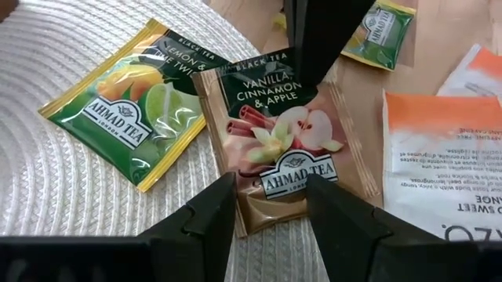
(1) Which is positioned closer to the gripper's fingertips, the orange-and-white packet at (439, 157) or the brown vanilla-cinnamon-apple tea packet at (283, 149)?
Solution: brown vanilla-cinnamon-apple tea packet
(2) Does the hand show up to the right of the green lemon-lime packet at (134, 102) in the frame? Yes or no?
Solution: yes
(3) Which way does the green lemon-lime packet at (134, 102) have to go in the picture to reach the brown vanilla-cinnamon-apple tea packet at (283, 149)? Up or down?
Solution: down
